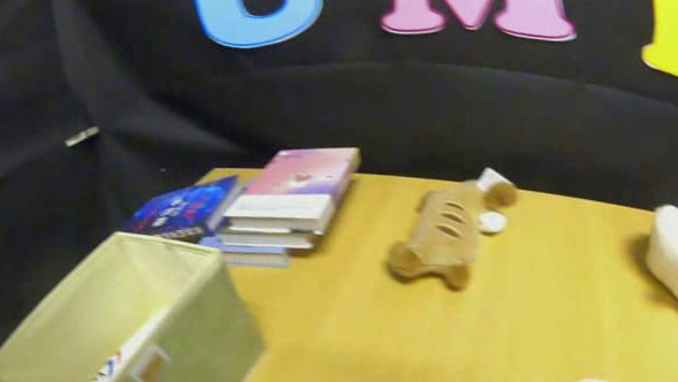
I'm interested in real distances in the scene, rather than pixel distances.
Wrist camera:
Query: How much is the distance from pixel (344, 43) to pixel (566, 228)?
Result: Just about 23.0 in.
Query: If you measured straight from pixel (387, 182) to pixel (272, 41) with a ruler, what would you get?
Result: Approximately 17.4 in.
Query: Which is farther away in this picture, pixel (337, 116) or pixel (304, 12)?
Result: That would be pixel (337, 116).
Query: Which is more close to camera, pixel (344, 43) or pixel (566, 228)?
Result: Closer: pixel (566, 228)
